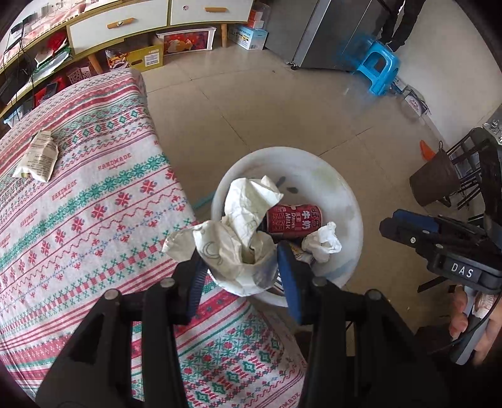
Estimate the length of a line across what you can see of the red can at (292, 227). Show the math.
Physical size ≈ 5.0 cm
Opposite edges: (292, 240), (293, 205)
Size in pixels = √((293 − 292)² + (240 − 205)²) = 35 px
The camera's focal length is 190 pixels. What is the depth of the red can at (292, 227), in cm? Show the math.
Distance from the camera = focal length × physical size / size in pixels = 190 × 5.0 / 35 = 27.1 cm
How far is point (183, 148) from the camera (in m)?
0.56
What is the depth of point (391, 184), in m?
0.74
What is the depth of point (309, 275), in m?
0.08
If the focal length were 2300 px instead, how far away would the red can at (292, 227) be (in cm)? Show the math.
Distance from the camera = focal length × physical size / size in pixels = 2300 × 5.0 / 35 = 328.6 cm
